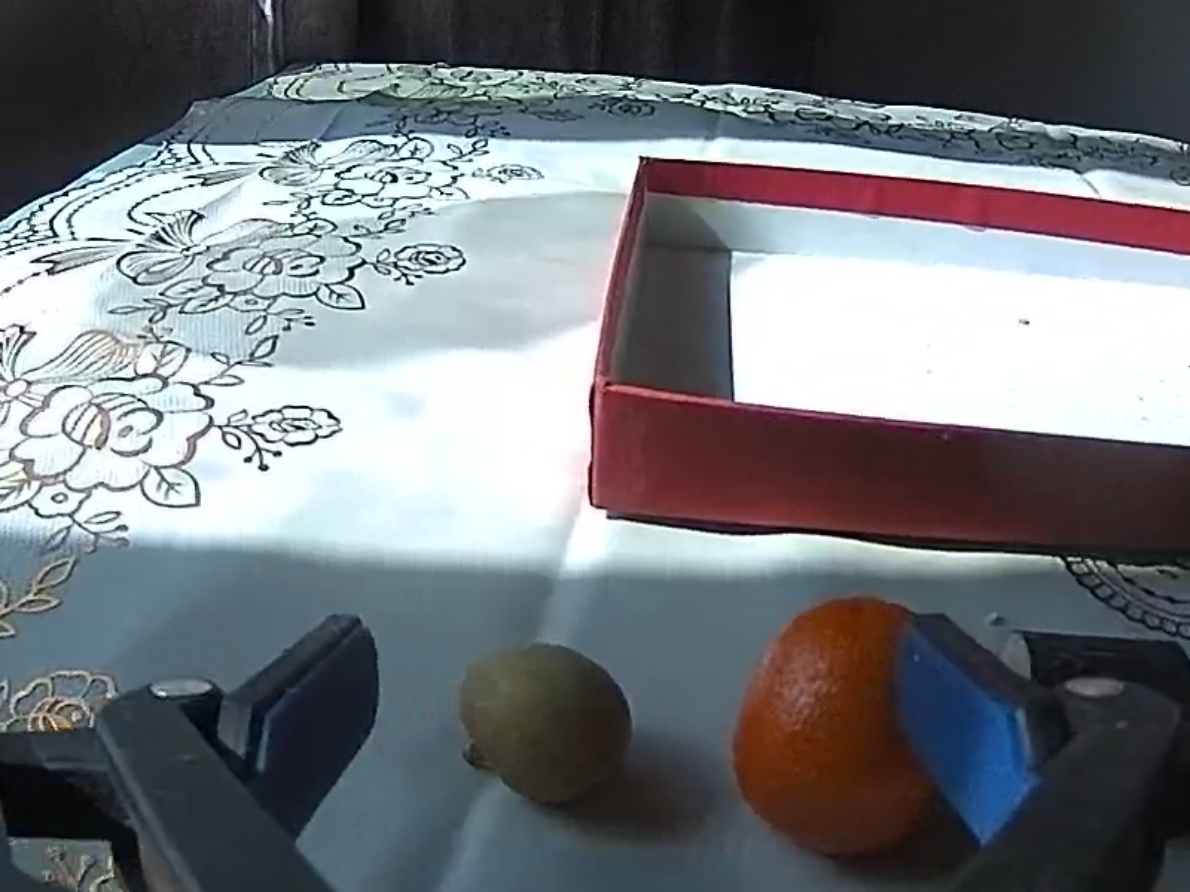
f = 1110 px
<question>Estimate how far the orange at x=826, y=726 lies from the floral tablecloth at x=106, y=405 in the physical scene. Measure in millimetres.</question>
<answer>224mm</answer>
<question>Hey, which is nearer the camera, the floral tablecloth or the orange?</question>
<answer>the orange</answer>
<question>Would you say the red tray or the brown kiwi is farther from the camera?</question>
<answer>the red tray</answer>
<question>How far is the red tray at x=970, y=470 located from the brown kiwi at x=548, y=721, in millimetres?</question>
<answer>121mm</answer>
